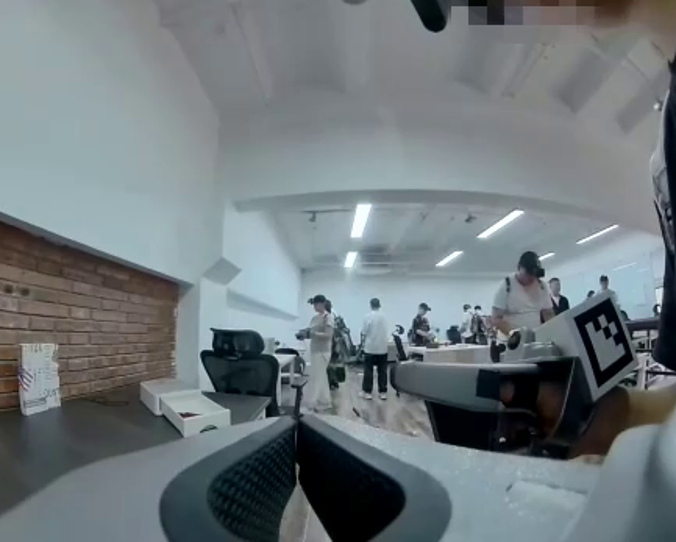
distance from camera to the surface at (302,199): 6.3 feet
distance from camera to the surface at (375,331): 11.9 feet
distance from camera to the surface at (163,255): 4.0 feet
